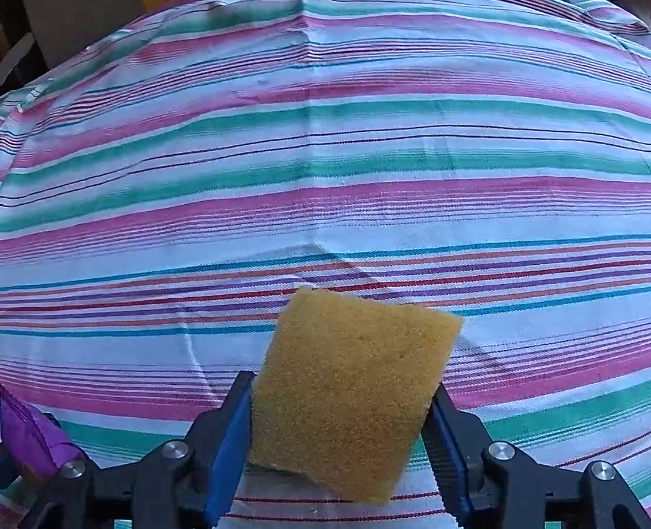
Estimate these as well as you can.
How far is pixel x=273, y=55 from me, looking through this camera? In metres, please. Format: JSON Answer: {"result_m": 0.234}
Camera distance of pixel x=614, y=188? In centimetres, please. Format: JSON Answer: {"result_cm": 16.1}
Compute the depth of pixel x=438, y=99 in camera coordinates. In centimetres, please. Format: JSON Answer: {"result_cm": 19.8}
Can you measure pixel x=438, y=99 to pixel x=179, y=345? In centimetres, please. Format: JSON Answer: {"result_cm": 19.8}
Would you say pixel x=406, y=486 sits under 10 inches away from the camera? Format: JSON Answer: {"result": true}
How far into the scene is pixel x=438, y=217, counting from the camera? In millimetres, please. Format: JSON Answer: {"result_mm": 164}
